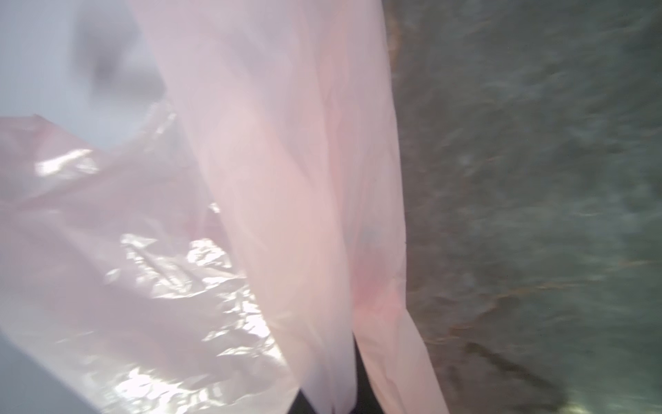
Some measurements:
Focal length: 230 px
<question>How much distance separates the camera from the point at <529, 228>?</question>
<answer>10.8 centimetres</answer>
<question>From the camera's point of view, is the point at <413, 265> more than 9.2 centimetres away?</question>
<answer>yes</answer>
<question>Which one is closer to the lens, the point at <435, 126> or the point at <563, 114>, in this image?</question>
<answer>the point at <563, 114></answer>
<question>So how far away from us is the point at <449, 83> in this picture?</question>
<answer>12.2 centimetres</answer>
